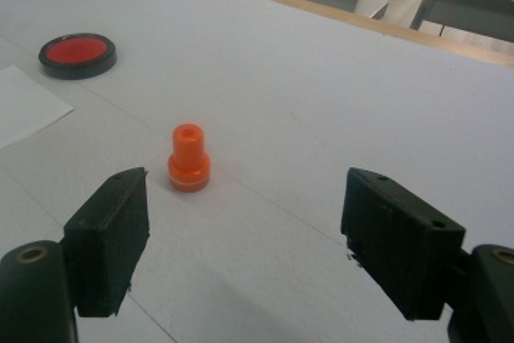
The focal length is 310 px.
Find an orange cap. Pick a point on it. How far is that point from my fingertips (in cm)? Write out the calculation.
Where the fingertips would meet: pixel (242, 189), depth ≈ 11.2 cm
Orange cap: pixel (190, 160), depth ≈ 17.9 cm
Forward = object depth − fingertip depth = 17.9 − 11.2 = 6.7 cm
Right of the fingertips ≈ -2.5 cm
Down from the fingertips ≈ -1.2 cm
Distance = √(forward² + right² + down²) = √(6.7² + (-2.5)² + (-1.2)²) = 7.3 cm
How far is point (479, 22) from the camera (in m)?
1.241
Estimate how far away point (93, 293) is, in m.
0.070
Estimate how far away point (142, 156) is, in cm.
21.4
